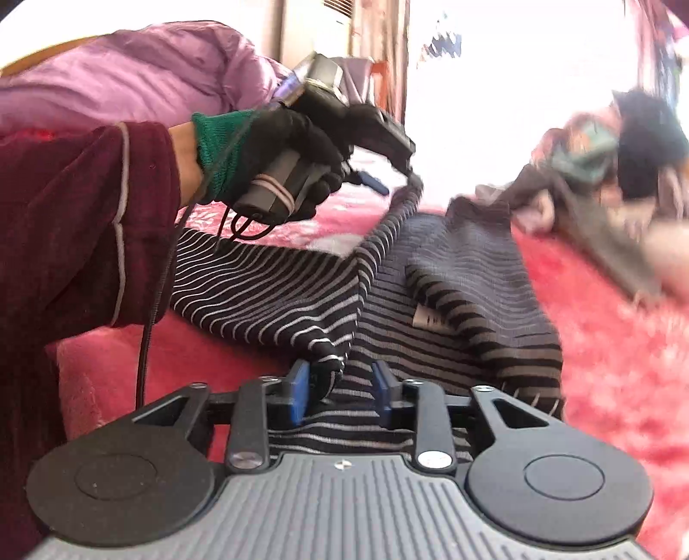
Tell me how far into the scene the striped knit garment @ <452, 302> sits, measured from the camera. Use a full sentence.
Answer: Relative to the camera, the striped knit garment @ <452, 302> sits at a depth of 21.8cm.
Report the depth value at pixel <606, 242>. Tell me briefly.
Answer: Looking through the camera, pixel <606, 242> is about 33.9cm away.
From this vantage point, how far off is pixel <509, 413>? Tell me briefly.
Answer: The image puts pixel <509, 413> at a depth of 7.6cm.
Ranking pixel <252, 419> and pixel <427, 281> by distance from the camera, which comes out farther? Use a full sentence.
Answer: As for pixel <252, 419> and pixel <427, 281>, the farther away is pixel <427, 281>.
